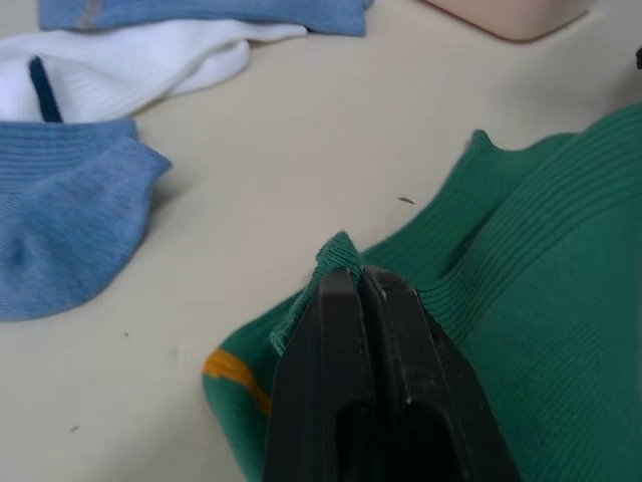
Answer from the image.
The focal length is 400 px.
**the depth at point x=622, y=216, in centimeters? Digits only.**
10.3

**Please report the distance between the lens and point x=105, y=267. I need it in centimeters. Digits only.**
13.5

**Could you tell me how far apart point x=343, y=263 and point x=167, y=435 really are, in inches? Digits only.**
2.7

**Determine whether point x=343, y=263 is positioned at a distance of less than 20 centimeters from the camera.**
Yes

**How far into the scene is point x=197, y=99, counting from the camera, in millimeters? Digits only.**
207

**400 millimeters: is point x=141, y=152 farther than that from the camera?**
No

